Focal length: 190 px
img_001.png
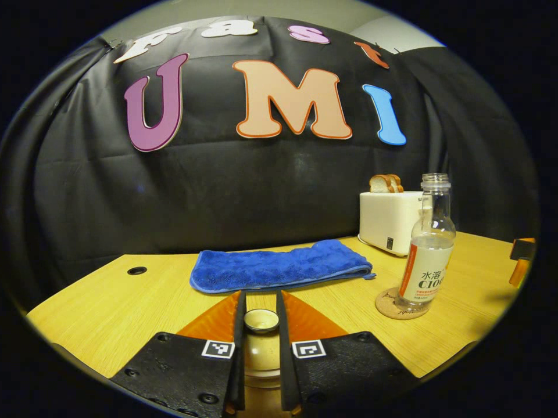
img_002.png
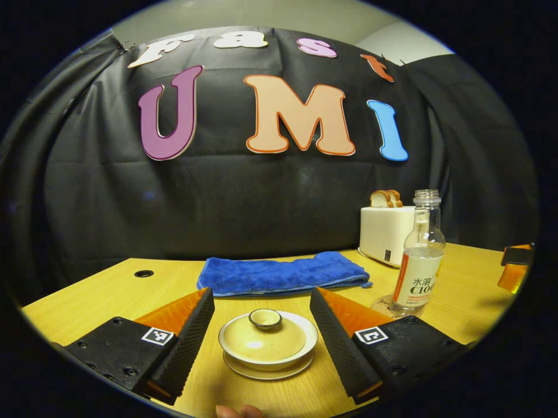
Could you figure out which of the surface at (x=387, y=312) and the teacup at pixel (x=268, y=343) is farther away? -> The surface at (x=387, y=312)
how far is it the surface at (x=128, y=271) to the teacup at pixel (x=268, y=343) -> 46.7 centimetres
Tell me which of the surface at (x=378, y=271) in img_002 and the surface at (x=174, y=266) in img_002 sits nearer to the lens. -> The surface at (x=378, y=271) in img_002
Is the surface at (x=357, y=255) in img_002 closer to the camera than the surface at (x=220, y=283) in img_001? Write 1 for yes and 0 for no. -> 0
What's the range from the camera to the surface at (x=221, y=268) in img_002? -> 36.0 centimetres
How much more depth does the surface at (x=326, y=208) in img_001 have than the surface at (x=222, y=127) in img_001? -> 9.9 centimetres
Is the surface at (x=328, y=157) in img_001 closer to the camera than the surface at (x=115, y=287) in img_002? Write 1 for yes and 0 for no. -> 0
